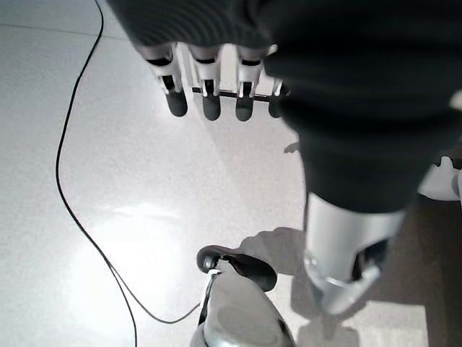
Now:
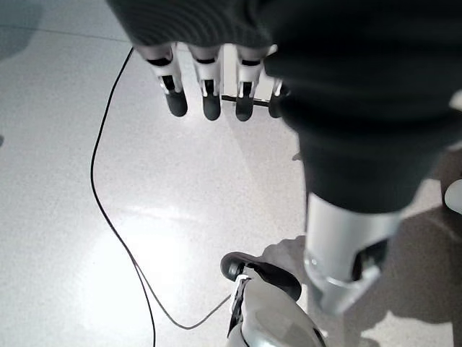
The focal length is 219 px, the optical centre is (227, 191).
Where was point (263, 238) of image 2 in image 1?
[238, 230]
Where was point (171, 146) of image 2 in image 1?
[141, 141]
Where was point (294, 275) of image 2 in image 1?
[270, 264]
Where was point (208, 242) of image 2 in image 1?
[183, 237]
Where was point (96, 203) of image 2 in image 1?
[63, 204]
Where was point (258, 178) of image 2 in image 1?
[232, 170]
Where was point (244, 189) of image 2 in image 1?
[218, 182]
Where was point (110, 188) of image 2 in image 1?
[78, 187]
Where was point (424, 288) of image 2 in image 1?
[394, 269]
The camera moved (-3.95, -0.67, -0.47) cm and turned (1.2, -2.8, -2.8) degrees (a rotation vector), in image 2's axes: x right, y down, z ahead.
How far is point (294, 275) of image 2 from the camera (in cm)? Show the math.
Same point in image 1: (270, 264)
Lens distortion: small
Without the rotation = (270, 264) rotated by (-1.2, 2.8, 2.8) degrees = (278, 272)
Disparity in x = 278 - 294 = -16 px
Pixels from centre = 278 - 227 = 51 px
Depth = (focal length × move right - pixels from centre × move ahead) / disparity = (219 × (-3.95) - 51 × (-0.47)) / (-16) = (-865.05 - (-23.97)) / (-16) = -841.08 / (-16) = 52.6 cm
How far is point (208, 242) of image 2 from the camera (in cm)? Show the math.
Same point in image 1: (183, 237)
Lens distortion: small
Without the rotation = (183, 237) rotated by (-1.2, 2.8, 2.8) degrees = (192, 239)
Disparity in x = 192 - 208 = -16 px
Pixels from centre = 192 - 227 = -35 px
Depth = (focal length × move right - pixels from centre × move ahead) / disparity = (219 × (-3.95) - (-35) × (-0.47)) / (-16) = (-865.05 - 16.45) / (-16) = -881.5 / (-16) = 55.1 cm
